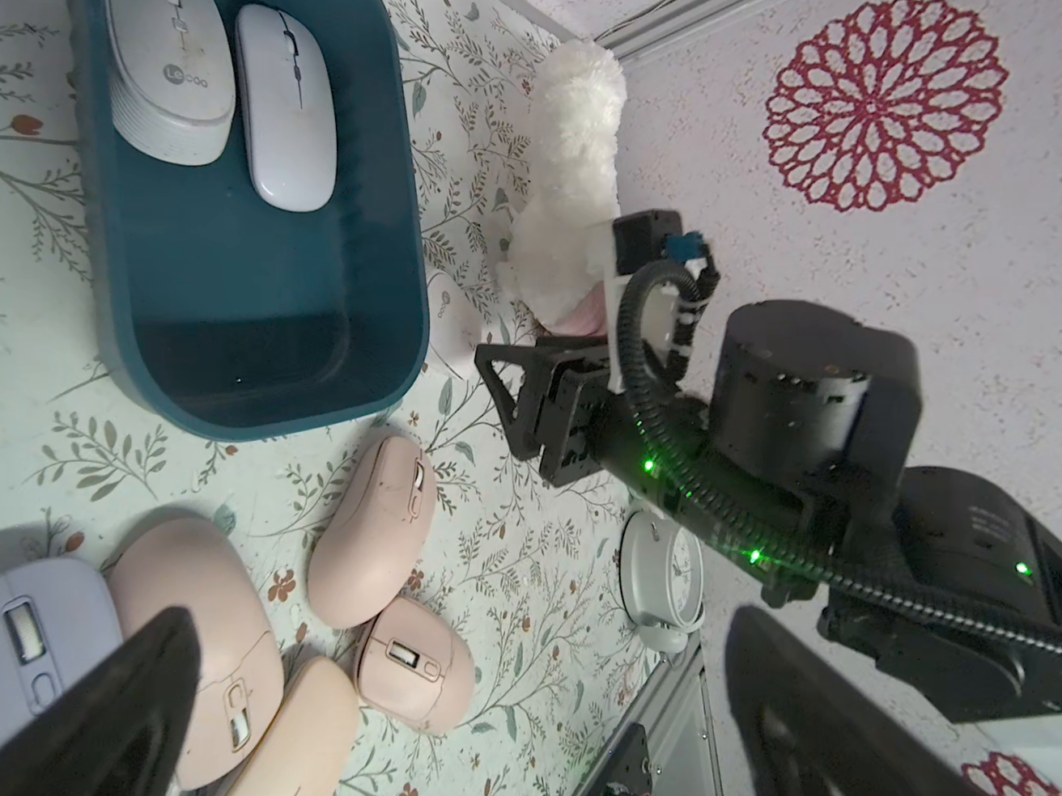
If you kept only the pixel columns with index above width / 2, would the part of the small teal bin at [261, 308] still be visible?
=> no
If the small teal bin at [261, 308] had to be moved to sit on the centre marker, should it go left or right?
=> right
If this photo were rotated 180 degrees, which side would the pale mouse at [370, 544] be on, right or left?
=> right
